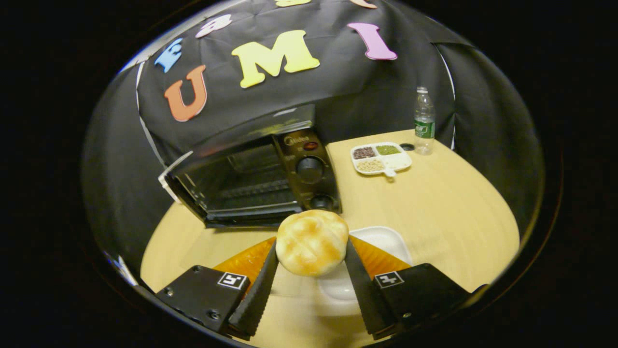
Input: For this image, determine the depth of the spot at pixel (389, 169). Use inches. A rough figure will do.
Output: 14 inches
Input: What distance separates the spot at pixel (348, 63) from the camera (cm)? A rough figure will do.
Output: 45 centimeters
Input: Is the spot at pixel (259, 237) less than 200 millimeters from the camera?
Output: no
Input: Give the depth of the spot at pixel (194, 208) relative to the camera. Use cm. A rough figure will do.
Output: 28 centimeters
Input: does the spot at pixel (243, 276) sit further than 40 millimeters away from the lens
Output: yes
